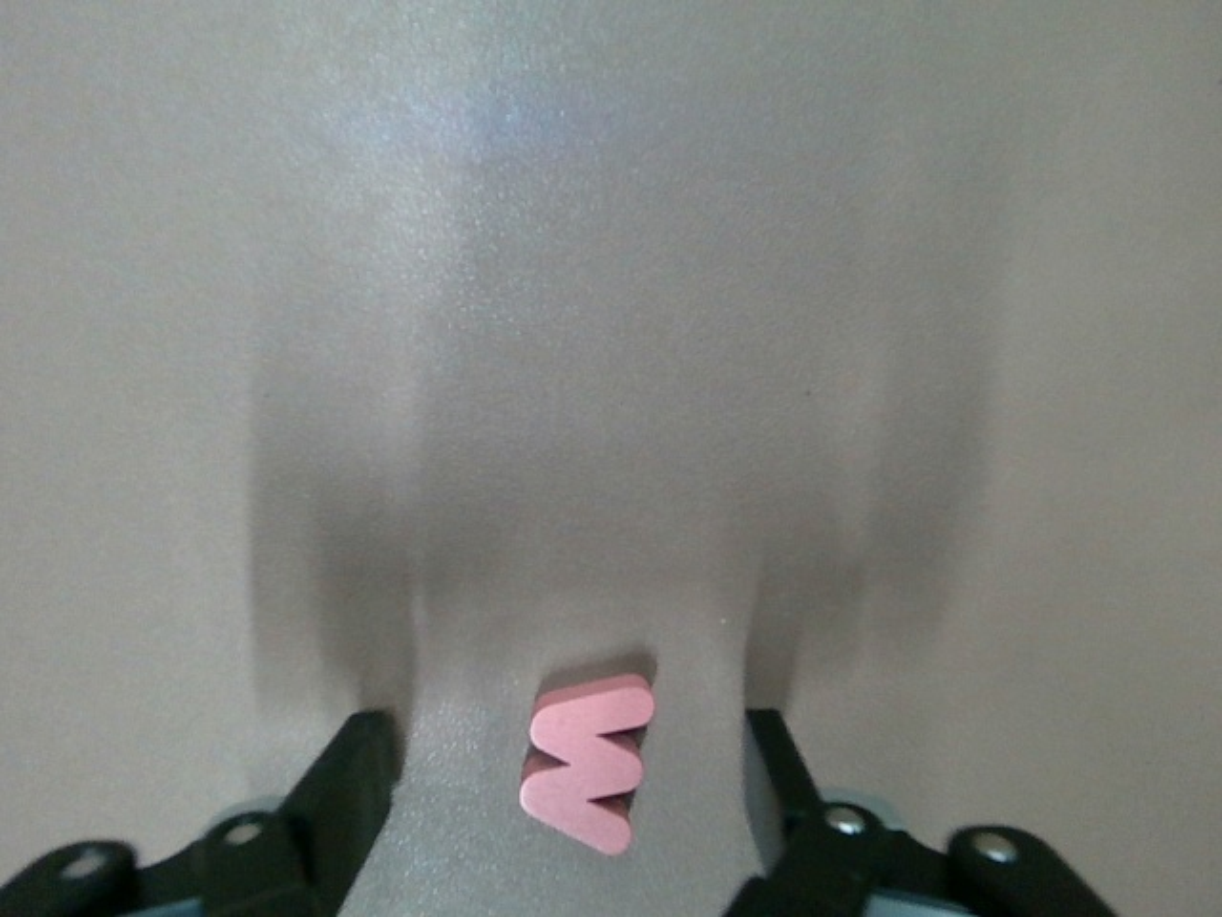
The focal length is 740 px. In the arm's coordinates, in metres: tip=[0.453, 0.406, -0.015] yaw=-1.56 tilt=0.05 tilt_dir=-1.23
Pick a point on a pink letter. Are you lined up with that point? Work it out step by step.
Pink letter: at (575, 721)
Going straight down, the gripper lands at: (567, 730)
Gap right in the picture: about 0.002 m
Gap up in the picture: about 0.010 m
Picture right, in the arm's axes = (cos(yaw), sin(yaw)) = (cos(-1.56), sin(-1.56)) = (0.011, -1.000)
Picture up, in the arm's axes = (-sin(yaw), cos(yaw)) = (1.000, 0.011)
Move = gap right * picture right + gap up * picture up = 0.002 * (0.011, -1.000) + 0.010 * (1.000, 0.011) = (0.010, -0.002) m
Target = tip + move = (0.453, 0.406) + (0.010, -0.002) = (0.463, 0.404) m
Distance to move = sqrt(0.010^2 + (-0.002)^2) = 0.010 m
Lined up (within 0.02 m)? 0.010 < 0.02, so yes
